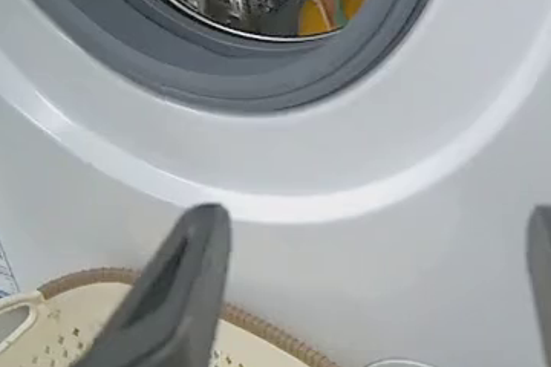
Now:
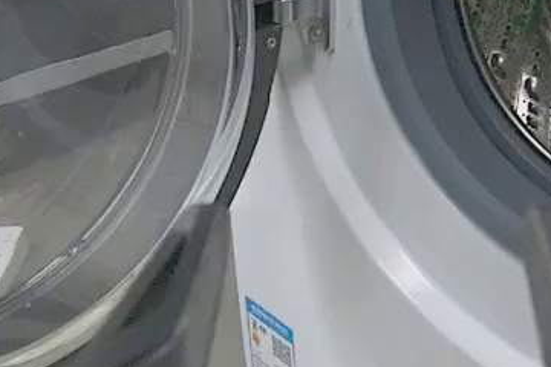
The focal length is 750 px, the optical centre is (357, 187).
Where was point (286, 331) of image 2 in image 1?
out of view
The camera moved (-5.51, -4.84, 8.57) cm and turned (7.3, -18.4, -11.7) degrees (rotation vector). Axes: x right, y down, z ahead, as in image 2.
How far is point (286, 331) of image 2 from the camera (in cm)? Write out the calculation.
In image 1: out of view, so can't triangulate
Depth ≈ 66.9 cm
